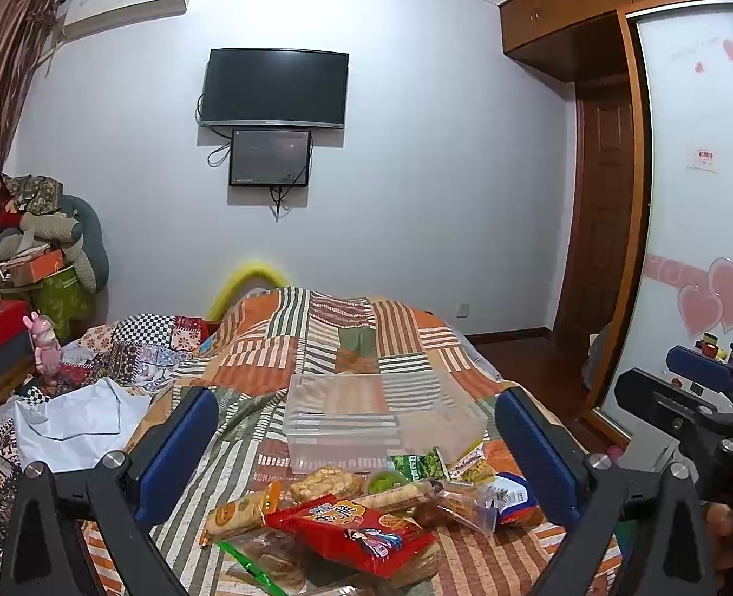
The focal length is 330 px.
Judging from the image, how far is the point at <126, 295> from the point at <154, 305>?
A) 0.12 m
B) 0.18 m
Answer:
B)
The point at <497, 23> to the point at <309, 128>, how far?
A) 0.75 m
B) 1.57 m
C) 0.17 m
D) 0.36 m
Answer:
B)
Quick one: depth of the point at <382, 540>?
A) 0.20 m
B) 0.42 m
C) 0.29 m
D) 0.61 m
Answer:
A)
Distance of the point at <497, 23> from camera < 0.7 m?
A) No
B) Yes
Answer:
A)
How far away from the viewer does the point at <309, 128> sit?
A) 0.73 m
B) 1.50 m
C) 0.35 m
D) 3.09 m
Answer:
B)
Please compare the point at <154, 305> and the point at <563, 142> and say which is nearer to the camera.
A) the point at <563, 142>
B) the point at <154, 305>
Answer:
B)
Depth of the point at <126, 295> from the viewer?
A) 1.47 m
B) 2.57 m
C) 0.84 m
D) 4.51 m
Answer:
A)
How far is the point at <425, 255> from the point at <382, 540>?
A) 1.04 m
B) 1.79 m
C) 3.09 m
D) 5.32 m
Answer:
B)
